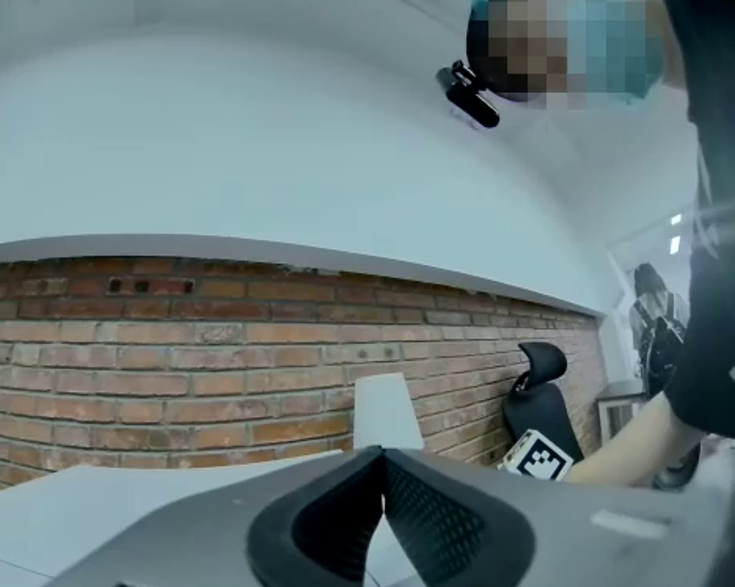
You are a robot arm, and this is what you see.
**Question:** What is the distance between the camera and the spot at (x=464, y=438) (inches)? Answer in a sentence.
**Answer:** The spot at (x=464, y=438) is at a depth of 26.1 in.

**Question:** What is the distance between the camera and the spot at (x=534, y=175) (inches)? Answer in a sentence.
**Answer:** The spot at (x=534, y=175) is at a depth of 78.9 in.

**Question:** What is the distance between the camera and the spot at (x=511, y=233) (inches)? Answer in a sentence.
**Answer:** The spot at (x=511, y=233) is at a depth of 42.6 in.

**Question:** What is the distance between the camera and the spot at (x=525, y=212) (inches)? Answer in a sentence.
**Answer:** The spot at (x=525, y=212) is at a depth of 52.5 in.

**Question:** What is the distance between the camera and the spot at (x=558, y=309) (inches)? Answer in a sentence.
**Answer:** The spot at (x=558, y=309) is at a depth of 54.4 in.

